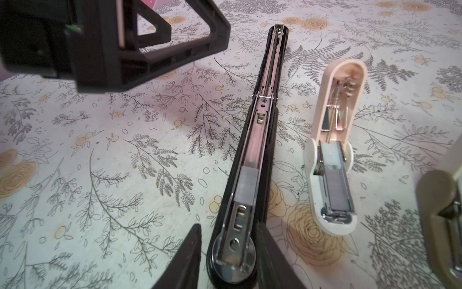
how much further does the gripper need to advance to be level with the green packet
This image doesn't seem to have a green packet in it.

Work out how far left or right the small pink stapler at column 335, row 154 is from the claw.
Best guess: 0.084 m to the right.

